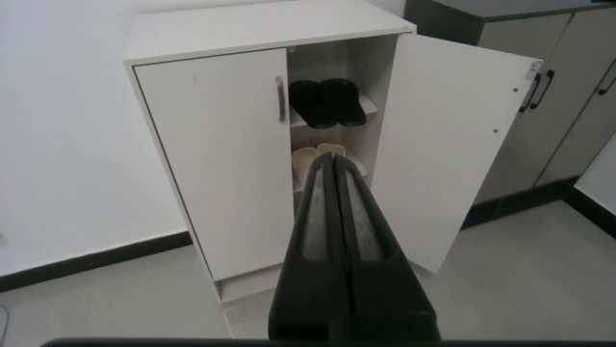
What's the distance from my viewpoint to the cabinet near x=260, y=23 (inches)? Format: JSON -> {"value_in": 19.5}
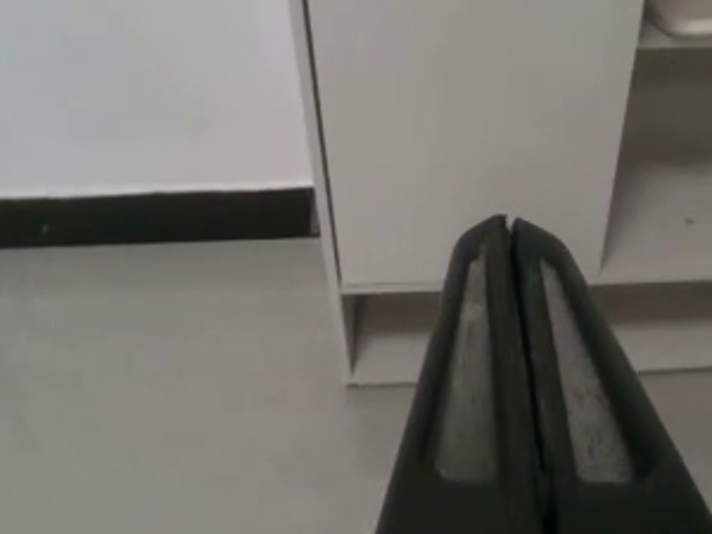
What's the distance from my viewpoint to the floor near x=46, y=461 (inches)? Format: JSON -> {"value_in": 26.8}
